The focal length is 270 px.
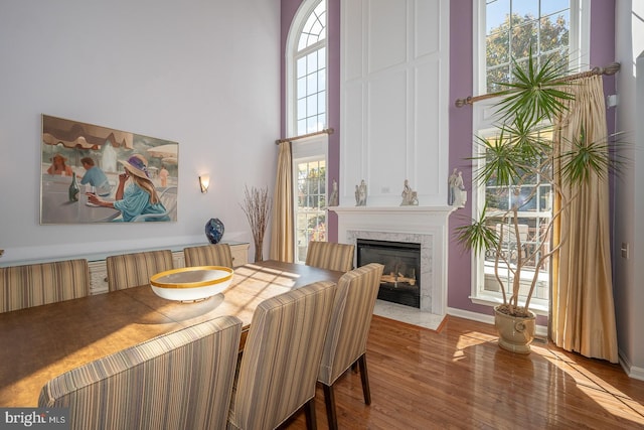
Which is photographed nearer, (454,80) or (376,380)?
(376,380)

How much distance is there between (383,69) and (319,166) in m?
1.73

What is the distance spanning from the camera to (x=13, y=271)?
1.56 m

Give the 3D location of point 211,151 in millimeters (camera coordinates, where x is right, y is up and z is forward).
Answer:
(-1630, 938, 3986)

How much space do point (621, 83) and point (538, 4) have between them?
1.29 meters

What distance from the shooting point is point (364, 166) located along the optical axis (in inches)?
153

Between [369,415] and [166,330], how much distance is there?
4.33 ft

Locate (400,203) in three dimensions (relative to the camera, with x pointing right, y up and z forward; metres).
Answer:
(1.03, 0.14, 3.50)

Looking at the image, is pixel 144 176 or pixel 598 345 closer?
pixel 598 345

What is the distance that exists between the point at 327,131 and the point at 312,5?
2.36 metres

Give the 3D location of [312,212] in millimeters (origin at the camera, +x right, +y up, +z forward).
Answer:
(-167, 35, 4715)

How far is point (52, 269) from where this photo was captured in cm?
168

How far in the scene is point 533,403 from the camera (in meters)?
1.78

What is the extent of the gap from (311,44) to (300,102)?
3.16 feet

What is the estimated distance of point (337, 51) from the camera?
4.26 metres

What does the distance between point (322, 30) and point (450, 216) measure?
3767 millimetres

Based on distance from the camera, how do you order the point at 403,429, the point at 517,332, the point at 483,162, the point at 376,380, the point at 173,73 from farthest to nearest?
the point at 173,73 > the point at 483,162 > the point at 517,332 > the point at 376,380 > the point at 403,429

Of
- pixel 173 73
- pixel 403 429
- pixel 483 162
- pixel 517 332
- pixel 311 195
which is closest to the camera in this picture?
pixel 403 429

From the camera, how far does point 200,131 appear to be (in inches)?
152

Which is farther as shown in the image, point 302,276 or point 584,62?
point 584,62

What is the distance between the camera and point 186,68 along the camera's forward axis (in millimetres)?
3678

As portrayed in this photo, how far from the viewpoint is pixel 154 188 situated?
339 cm

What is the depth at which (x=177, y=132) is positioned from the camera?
11.8 feet
